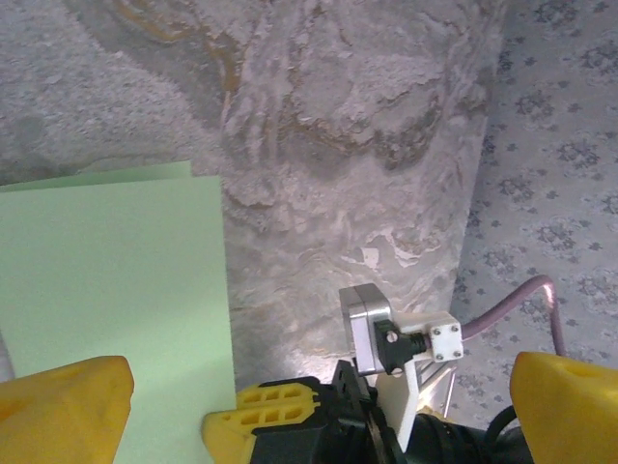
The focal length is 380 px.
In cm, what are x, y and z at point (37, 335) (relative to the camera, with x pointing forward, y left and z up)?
(15.7, 11.6, -4.3)

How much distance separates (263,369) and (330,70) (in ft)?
0.759

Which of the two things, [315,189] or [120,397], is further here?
[315,189]

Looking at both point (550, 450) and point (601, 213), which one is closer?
point (550, 450)

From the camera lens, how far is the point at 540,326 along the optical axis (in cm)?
55.5

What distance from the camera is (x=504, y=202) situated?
1.827 feet

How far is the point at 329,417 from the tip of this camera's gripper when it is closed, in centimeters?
12.2

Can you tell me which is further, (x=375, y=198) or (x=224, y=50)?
(x=375, y=198)

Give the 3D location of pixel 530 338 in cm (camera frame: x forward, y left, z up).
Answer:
(56.7, -32.8, -16.0)

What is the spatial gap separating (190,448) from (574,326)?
1.740 feet

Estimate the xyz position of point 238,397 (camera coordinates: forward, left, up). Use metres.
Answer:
(0.226, 0.045, -0.099)

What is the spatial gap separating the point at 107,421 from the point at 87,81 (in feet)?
0.473

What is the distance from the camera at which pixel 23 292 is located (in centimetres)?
15.0

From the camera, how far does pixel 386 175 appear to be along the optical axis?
1.155 feet

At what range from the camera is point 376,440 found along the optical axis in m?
0.194

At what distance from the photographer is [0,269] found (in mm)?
143

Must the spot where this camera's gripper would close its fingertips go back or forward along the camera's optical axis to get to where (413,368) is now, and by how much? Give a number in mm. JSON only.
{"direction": "forward", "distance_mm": 97}

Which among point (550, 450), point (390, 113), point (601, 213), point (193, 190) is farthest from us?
point (601, 213)

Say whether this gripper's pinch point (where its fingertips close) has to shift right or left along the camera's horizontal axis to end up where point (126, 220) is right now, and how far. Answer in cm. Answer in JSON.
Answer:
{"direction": "left", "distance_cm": 8.5}

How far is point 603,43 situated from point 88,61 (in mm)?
541

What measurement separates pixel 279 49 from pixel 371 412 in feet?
0.728

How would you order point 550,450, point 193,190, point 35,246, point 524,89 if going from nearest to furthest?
point 550,450 < point 35,246 < point 193,190 < point 524,89

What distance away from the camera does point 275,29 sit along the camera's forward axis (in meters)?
0.225

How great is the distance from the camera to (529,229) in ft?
1.768

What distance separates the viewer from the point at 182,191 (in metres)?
0.182

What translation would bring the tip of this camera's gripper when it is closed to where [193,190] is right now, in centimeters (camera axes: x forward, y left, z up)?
(9.3, 6.0, 5.6)

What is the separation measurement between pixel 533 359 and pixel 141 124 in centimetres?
18.6
